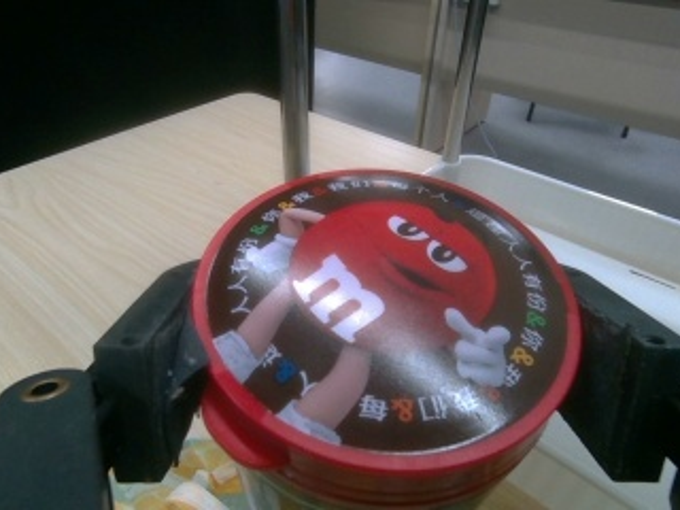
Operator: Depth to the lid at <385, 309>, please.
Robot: 7.8 centimeters
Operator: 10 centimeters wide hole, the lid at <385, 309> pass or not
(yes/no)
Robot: Yes
